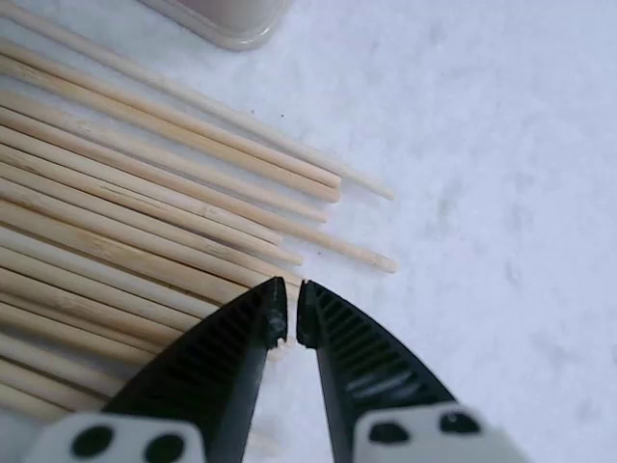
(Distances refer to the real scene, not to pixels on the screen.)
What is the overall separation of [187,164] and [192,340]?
0.09 meters

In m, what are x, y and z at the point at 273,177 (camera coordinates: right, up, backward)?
(-0.012, 0.019, -0.175)

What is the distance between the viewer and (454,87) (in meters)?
0.21

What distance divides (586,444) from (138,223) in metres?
0.21

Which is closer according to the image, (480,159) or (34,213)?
(34,213)

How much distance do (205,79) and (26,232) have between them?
88 millimetres

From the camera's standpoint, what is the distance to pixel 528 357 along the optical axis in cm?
19.0

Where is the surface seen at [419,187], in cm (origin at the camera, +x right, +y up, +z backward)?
(5.2, 1.6, -19.5)

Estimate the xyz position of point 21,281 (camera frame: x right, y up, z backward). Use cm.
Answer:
(-9.4, -1.9, -14.7)

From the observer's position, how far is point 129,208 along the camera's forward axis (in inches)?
6.44

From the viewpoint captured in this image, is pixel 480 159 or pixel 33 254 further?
pixel 480 159

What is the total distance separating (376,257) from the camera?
7.07 inches

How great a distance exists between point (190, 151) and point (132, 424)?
0.12 m

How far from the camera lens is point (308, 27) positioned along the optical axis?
0.20 meters

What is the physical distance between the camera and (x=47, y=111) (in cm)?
16.2

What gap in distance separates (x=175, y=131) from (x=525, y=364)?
175mm

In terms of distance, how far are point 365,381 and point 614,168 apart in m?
0.22

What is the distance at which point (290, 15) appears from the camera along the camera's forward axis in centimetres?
20.1

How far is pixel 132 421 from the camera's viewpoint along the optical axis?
7.7 centimetres

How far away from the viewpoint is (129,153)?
0.17m
